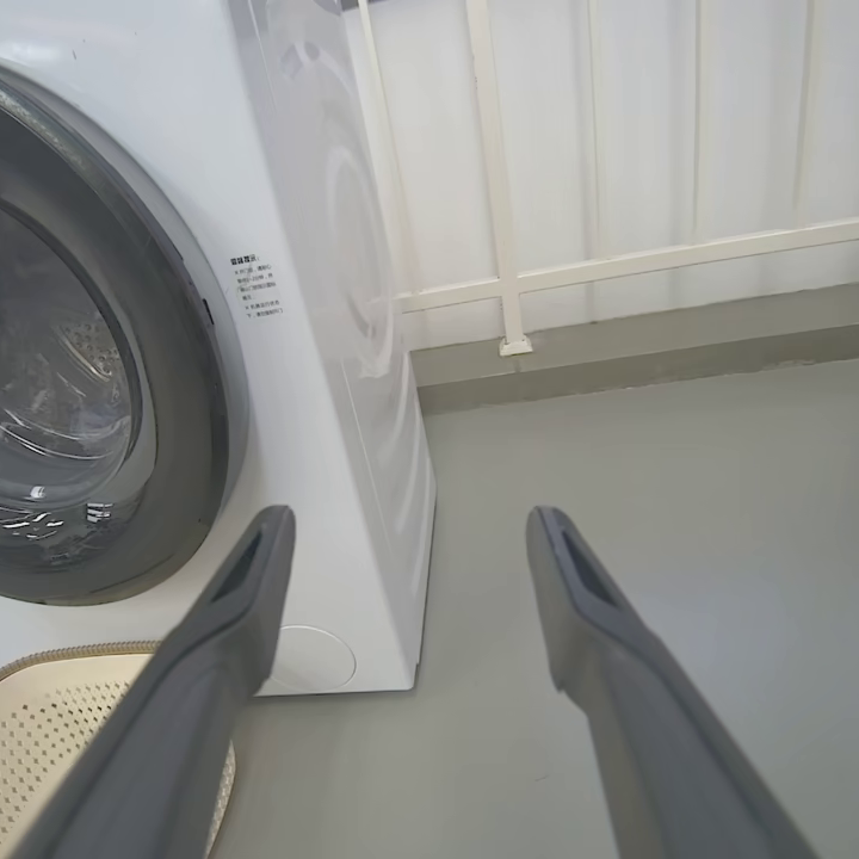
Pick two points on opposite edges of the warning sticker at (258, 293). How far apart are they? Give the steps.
Actual size ≈ 4.6 cm
Opposite edges: (248, 254), (264, 317)
Apparent size = √((264 - 248)² + (317 - 254)²) = 65 px
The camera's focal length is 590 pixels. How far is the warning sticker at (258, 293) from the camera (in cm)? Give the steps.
Distance from the camera = focal length · actual size / apparent size = 590 · 4.6 / 65 = 41.8 cm
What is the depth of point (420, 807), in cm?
52.1
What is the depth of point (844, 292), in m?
1.237
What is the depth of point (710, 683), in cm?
56.8
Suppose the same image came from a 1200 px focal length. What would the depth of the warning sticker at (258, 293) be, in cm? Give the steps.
Distance from the camera = focal length · actual size / apparent size = 1200 · 4.6 / 65 = 84.9 cm
